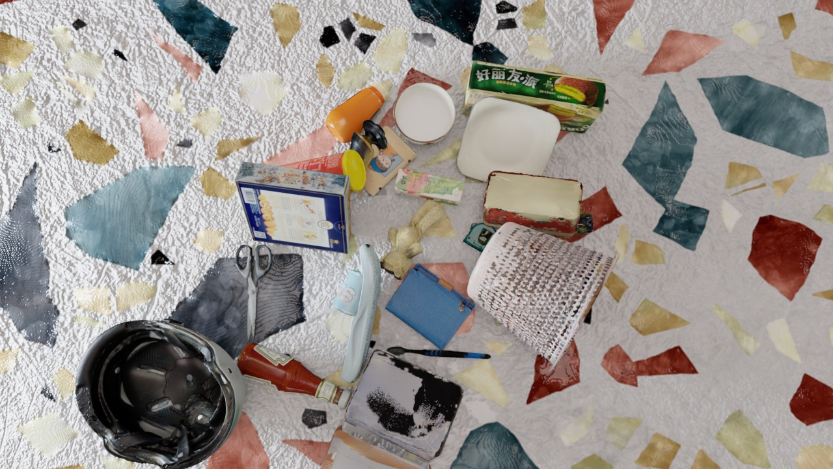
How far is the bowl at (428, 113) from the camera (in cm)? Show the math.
Opposite edges: (393, 112), (455, 112)
Actual size across the view ≈ 11.7 cm
Size in pixels = 455 - 393 = 62 px
Focal length ≈ 600 px
Depth = focal length * actual size / size in pixels = 600 * 11.7 / 62 = 113.2 cm
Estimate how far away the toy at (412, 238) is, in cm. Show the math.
Opposite edges: (436, 201), (385, 270)
Actual size across the view ≈ 15.5 cm
Size in pixels = sqrt((436 - 385)^2 + (270 - 201)^2) = 86 px
Depth = focal length * actual size / size in pixels = 600 * 15.5 / 86 = 108.1 cm
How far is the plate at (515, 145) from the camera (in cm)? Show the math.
Opposite edges: (461, 138), (557, 138)
Actual size across the view ≈ 17.4 cm
Size in pixels = 557 - 461 = 96 px
Depth = focal length * actual size / size in pixels = 600 * 17.4 / 96 = 108.8 cm
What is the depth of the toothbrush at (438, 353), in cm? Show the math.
Opposite edges: (387, 349), (491, 356)
Actual size across the view ≈ 18.9 cm
Size in pixels = sqrt((491 - 387)^2 + (356 - 349)^2) = 104 px
Depth = focal length * actual size / size in pixels = 600 * 18.9 / 104 = 109.0 cm
